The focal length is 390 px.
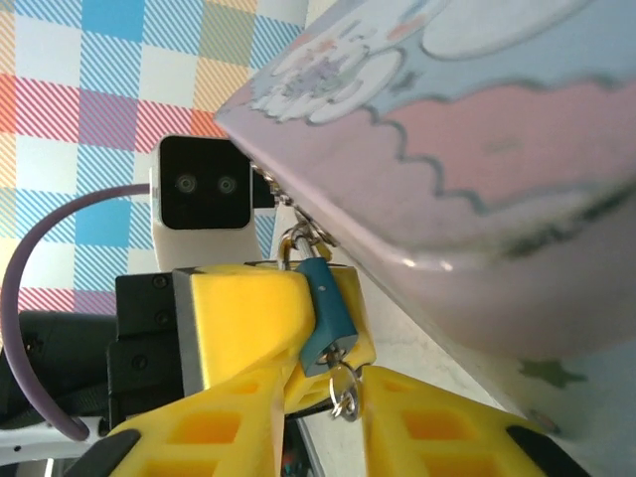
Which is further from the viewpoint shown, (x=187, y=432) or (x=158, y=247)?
(x=158, y=247)

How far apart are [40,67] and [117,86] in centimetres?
11.0

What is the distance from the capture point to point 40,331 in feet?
0.659

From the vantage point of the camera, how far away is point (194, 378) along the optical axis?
0.115m

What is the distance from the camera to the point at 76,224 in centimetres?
67.5

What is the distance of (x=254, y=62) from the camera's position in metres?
0.693

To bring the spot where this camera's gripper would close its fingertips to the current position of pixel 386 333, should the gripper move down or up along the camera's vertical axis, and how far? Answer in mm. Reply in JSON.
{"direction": "down", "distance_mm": 37}

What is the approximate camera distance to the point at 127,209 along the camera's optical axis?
695mm

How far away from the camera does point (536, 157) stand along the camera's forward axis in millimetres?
40

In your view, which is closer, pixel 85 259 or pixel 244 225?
pixel 244 225

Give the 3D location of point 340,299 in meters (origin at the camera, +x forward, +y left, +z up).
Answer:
(0.099, -0.007, -0.015)

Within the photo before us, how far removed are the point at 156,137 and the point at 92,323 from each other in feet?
1.760

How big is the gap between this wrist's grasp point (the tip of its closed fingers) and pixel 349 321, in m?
0.017

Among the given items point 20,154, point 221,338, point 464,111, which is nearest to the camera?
point 464,111

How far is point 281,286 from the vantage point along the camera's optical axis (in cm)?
10.0

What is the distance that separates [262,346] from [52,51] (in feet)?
2.350

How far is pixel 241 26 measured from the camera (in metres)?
0.671

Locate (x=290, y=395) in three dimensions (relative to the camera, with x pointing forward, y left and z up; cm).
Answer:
(12.3, 0.7, -4.9)

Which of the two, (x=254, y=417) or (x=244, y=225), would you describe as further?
(x=244, y=225)

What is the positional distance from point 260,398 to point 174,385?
9.4cm

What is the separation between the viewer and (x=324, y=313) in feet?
0.318

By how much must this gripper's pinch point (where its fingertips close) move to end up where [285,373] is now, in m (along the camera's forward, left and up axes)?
(0.013, 0.009, -0.001)

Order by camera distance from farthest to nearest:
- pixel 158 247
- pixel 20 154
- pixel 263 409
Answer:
pixel 20 154 → pixel 158 247 → pixel 263 409

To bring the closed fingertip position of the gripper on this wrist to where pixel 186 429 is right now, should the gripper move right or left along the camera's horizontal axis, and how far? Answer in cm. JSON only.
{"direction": "left", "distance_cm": 2.4}

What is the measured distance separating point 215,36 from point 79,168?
322 mm

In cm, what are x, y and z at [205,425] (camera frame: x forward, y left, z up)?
(7.2, 2.0, -3.4)

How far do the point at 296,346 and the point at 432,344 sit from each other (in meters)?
0.172
